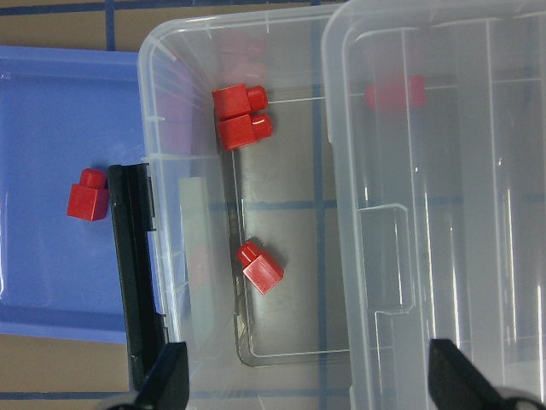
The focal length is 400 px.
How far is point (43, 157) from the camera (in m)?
0.474
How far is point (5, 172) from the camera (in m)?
0.477
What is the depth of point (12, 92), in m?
0.467
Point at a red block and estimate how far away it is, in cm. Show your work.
Location: (88, 202)
Edge pixels: (85, 220), (94, 169)
Span in pixels = √((94 − 85)² + (220 − 169)²) = 52 px
Real span ≈ 5.8 cm
Depth = focal length × real span ÷ span in pixels = 400 × 5.8 ÷ 52 = 44.6 cm
